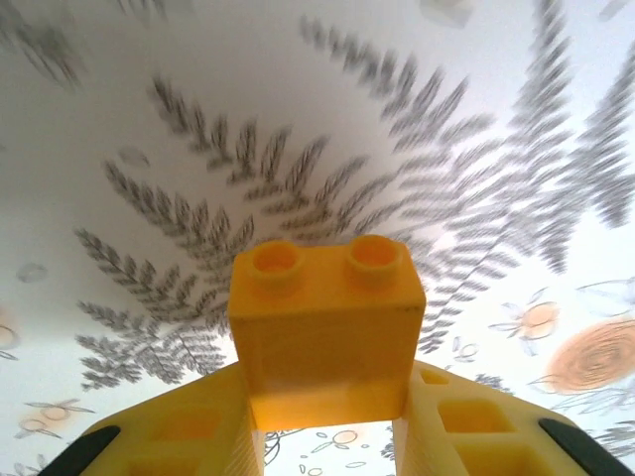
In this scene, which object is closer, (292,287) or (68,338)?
(292,287)

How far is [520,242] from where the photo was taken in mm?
103

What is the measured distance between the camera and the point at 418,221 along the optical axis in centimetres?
9.5

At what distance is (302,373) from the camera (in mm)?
71

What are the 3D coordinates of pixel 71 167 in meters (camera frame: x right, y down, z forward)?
(-0.049, -0.014, 0.076)

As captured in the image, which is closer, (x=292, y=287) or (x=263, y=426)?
(x=292, y=287)

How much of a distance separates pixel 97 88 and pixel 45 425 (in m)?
0.107

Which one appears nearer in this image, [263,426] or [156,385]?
[263,426]

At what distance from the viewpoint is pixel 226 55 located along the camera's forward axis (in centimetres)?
6.9

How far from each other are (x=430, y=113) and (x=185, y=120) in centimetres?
4.9

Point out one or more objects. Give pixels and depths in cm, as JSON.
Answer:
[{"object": "desk", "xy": [298, 99], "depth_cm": 7.5}, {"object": "orange-yellow brick", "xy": [327, 327], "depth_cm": 6.3}]

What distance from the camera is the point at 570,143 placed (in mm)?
89

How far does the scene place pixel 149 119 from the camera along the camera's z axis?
2.88 inches

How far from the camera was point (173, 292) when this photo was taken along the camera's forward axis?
0.096 meters

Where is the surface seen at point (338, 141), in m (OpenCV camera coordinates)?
(0.004, -0.020, 0.081)

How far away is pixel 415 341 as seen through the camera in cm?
6.8

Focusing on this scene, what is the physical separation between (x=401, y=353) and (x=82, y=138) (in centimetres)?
7.2

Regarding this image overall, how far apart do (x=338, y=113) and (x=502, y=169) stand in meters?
0.042
